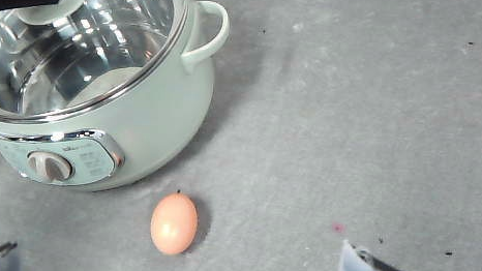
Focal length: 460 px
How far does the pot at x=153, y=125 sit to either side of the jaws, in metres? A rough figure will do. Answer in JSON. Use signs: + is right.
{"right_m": -0.03}
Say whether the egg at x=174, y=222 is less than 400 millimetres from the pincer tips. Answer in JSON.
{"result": true}
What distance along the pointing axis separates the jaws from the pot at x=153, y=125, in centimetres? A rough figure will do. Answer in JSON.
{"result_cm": 28}
